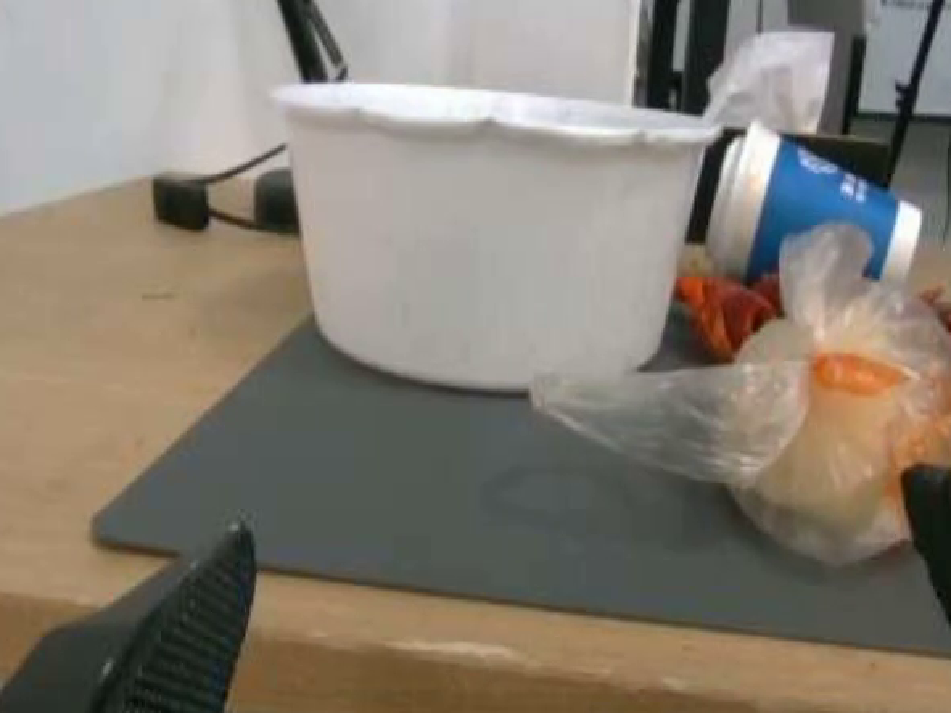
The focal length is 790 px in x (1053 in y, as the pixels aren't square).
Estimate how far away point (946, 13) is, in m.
2.287
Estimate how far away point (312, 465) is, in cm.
29.5
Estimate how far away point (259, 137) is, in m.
0.843
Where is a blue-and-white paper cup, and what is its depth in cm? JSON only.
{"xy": [779, 189], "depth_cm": 50.0}
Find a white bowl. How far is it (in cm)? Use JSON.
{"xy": [494, 237], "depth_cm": 32.8}
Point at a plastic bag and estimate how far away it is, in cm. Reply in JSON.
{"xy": [839, 393], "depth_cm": 24.4}
